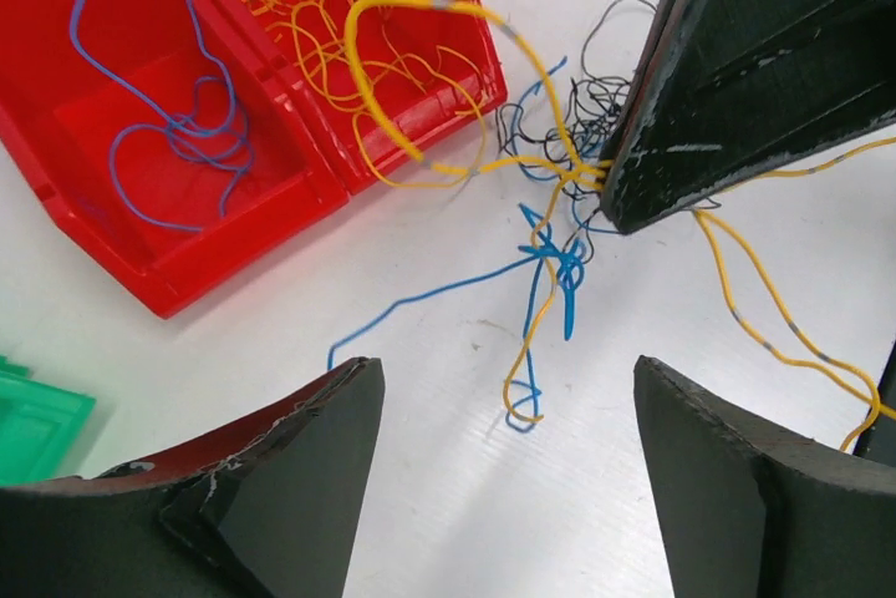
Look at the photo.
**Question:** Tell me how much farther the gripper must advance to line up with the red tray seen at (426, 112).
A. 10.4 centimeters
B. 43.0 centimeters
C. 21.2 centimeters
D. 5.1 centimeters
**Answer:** C. 21.2 centimeters

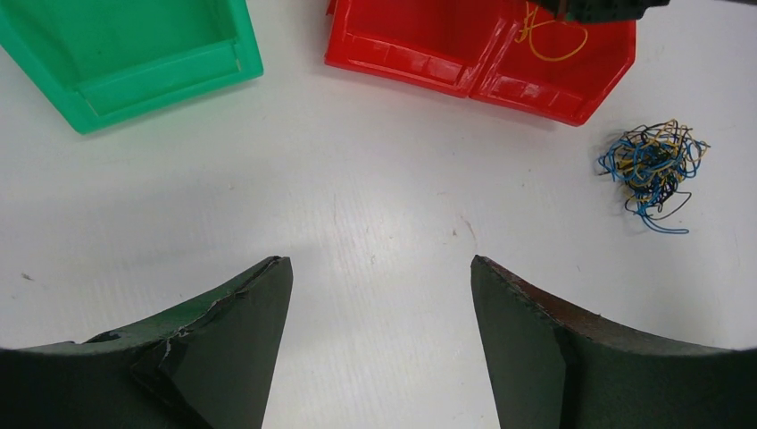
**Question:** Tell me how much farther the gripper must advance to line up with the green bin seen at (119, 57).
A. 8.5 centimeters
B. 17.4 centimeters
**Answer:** B. 17.4 centimeters

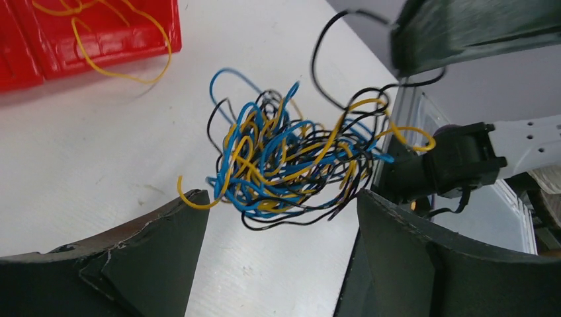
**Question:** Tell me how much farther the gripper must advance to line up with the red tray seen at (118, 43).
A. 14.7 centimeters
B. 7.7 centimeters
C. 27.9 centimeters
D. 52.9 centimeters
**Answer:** A. 14.7 centimeters

